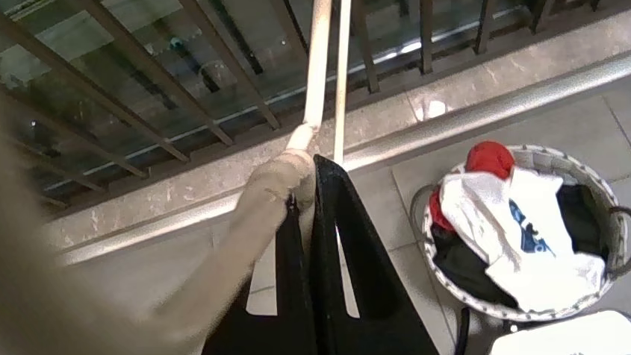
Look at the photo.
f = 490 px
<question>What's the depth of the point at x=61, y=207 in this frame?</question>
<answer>1.284 m</answer>
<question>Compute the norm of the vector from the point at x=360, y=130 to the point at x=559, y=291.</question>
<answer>0.534 m</answer>
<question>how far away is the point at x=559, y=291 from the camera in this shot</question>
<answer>0.951 m</answer>
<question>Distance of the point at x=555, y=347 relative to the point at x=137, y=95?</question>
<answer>1.007 m</answer>
